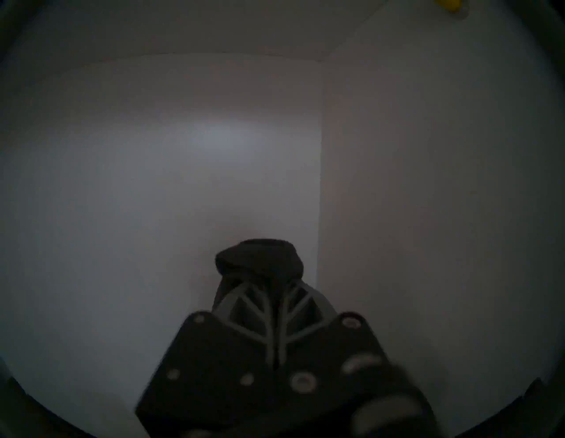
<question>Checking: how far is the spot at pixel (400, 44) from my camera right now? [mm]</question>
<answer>181 mm.</answer>
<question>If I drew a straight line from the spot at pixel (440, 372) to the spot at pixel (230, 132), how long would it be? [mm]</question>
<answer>389 mm.</answer>
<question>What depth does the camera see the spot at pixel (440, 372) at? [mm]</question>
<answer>156 mm.</answer>
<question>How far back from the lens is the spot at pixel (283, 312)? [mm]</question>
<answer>92 mm.</answer>
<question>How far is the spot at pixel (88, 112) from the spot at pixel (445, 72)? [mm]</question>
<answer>447 mm.</answer>
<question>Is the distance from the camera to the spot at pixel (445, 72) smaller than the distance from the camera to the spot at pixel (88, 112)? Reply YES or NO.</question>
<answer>YES.</answer>
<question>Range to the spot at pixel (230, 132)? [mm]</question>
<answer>327 mm.</answer>
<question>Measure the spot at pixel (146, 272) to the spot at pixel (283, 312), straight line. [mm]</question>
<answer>347 mm.</answer>
